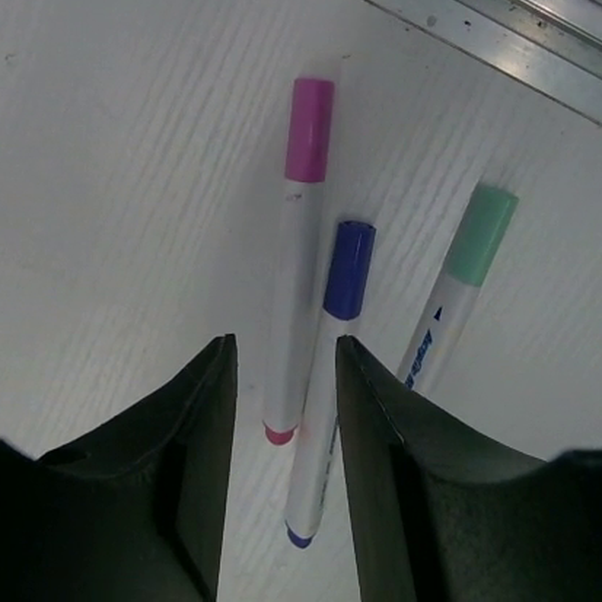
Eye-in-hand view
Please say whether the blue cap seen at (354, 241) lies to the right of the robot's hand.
Yes.
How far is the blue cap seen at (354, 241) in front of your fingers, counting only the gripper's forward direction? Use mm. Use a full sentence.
The gripper's remaining advance to be level with the blue cap seen at (354, 241) is 40 mm.
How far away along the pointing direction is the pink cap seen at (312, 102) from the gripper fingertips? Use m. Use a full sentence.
The forward distance from the fingertips along the gripper's axis to the pink cap seen at (312, 102) is 0.066 m.
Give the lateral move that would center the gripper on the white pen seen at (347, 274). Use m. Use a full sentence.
Compared with the fingertips, the white pen seen at (347, 274) sits off to the side by 0.020 m to the right.
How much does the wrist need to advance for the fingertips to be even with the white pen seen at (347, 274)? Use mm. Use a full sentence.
The approach depth from the fingertips to the white pen seen at (347, 274) is about 33 mm.
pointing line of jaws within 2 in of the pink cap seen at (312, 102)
Yes.
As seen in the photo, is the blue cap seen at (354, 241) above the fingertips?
Yes.
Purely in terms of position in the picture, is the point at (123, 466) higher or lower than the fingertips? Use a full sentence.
In the picture, the point at (123, 466) appears lower than the fingertips.
